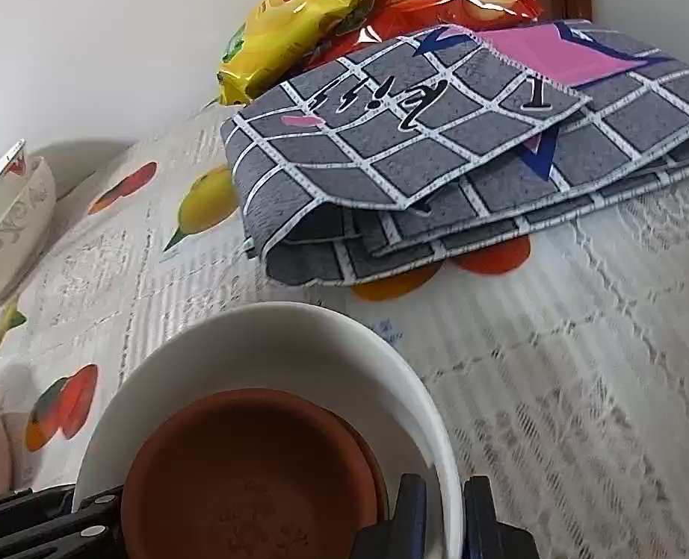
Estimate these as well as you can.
What depth does the camera see the surface at (x=253, y=522) at? I need it in millimetres. Answer in a sentence.
Answer: That's 119 mm.
I need to know: is the surface at (x=128, y=108) over 200 mm from the camera?
Answer: yes
What's the camera's distance to the surface at (x=430, y=224)? I need it in millimetres. Answer in a sentence.
Answer: Its depth is about 192 mm.
Camera distance of the surface at (x=314, y=386)? I need it in millimetres. Answer in a sentence.
Answer: The camera is 141 mm from the surface at (x=314, y=386).
Work out how far the surface at (x=310, y=171) is from the camera's viewpoint. I need it in millimetres. Tell me briefly.
Answer: About 202 mm.
the depth at the surface at (x=487, y=267)? I need it in millimetres. Answer in a sentence.
Answer: The camera is 193 mm from the surface at (x=487, y=267).
How far back from the lens is the surface at (x=209, y=392)? I need it in millimetres. Answer in a sentence.
Answer: The camera is 150 mm from the surface at (x=209, y=392).
